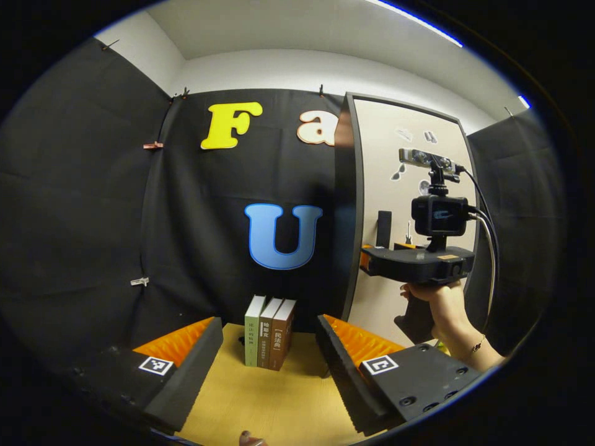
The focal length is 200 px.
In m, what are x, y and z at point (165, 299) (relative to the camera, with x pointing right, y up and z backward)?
(-0.622, -0.425, -0.730)

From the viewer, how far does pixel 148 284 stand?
0.691 metres

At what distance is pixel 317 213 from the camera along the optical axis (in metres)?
0.883

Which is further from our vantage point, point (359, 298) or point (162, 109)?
point (162, 109)

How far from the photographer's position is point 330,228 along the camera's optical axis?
2.934ft

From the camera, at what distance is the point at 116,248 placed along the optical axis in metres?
0.510

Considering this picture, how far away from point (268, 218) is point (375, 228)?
51.7cm

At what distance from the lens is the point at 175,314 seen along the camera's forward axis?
29.64 inches

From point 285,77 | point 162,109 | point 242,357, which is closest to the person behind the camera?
point 242,357

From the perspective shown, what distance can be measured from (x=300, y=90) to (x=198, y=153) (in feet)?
2.286

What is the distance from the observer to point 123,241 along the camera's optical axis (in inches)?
21.75

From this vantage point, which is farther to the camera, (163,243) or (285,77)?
(285,77)

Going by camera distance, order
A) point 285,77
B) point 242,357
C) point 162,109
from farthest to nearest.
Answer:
1. point 285,77
2. point 162,109
3. point 242,357

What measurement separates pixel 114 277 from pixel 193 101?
1039mm

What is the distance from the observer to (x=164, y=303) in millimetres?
728

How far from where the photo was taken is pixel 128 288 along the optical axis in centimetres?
56.2

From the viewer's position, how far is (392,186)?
0.421 metres

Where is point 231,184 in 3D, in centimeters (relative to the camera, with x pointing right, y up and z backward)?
(-28.0, 18.8, -80.2)

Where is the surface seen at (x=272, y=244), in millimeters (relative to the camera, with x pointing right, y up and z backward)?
(-107, -108, -845)

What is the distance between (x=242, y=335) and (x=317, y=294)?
40.5 centimetres

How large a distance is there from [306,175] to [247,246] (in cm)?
44.3

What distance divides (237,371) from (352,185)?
2.411 ft

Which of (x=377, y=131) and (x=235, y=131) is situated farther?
(x=235, y=131)
